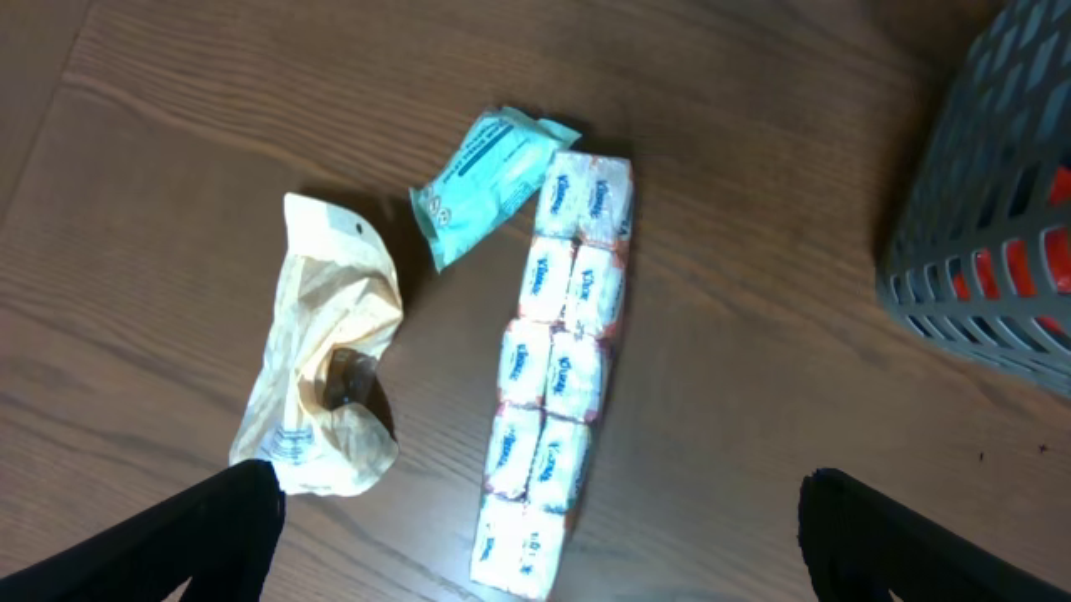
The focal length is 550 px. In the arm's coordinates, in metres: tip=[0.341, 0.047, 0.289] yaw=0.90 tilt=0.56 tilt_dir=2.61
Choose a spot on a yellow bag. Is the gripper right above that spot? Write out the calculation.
Yellow bag: pixel (318, 377)
Where the gripper would land: (570, 394)
Gap right in the picture ≈ -0.173 m
Gap up in the picture ≈ 0.007 m
Picture right, in the arm's axes = (cos(yaw), sin(yaw)) = (cos(0.90), sin(0.90)) = (0.622, 0.783)
Picture up, in the arm's axes = (-sin(yaw), cos(yaw)) = (-0.783, 0.622)
Move = gap right · picture right + gap up · picture up = -0.173 · (0.622, 0.783) + 0.007 · (-0.783, 0.622) = (-0.113, -0.131) m
Target = tip + move = (0.341, 0.047) + (-0.113, -0.131) = (0.228, -0.084) m
Length of the move = √((-0.113)² + (-0.131)²) = 0.173 m
Lined up (within 0.02 m)? 0.173 ≥ 0.02, so no
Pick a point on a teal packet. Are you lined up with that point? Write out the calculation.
Teal packet: pixel (482, 173)
Where the gripper would land: (570, 394)
Gap right in the picture ≈ -0.060 m
Gap up in the picture ≈ 0.145 m
Picture right, in the arm's axes = (cos(yaw), sin(yaw)) = (cos(0.90), sin(0.90)) = (0.622, 0.783)
Picture up, in the arm's axes = (-sin(yaw), cos(yaw)) = (-0.783, 0.622)
Move = gap right · picture right + gap up · picture up = -0.060 · (0.622, 0.783) + 0.145 · (-0.783, 0.622) = (-0.151, 0.043) m
Target = tip + move = (0.341, 0.047) + (-0.151, 0.043) = (0.190, 0.090) m
Length of the move = √((-0.151)² + 0.043²) = 0.157 m
Lined up (within 0.02 m)? 0.157 ≥ 0.02, so no
